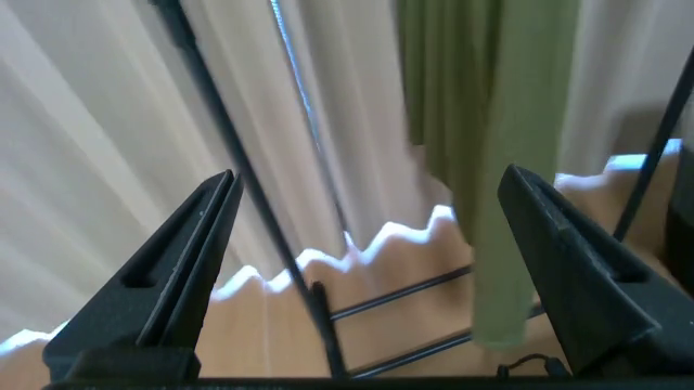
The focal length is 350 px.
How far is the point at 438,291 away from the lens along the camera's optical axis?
92.1 cm

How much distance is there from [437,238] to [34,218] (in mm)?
983

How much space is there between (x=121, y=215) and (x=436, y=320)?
30.94 inches

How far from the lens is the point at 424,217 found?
1.017m

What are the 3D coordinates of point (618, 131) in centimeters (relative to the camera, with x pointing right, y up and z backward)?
(71.2, 16.3, -89.8)

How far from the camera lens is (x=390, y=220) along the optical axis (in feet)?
3.357

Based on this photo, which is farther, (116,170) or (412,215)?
(412,215)

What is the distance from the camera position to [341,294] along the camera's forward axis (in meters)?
0.980

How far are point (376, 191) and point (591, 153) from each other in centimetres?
58.6

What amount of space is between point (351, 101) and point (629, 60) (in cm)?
62.7

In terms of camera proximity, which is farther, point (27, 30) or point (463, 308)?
point (463, 308)

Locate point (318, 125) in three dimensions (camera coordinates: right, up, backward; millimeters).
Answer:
(-53, 150, -755)

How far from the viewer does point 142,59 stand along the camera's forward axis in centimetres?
59.3

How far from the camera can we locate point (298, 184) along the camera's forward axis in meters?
0.855

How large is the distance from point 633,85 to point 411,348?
814mm

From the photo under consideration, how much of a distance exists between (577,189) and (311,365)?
0.893 meters

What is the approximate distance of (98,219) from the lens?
2.603ft

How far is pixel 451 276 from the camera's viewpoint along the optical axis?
3.079ft

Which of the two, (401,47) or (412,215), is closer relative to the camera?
(401,47)

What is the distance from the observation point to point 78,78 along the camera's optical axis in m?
0.605

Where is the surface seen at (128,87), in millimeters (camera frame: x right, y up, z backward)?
(-383, 193, -625)
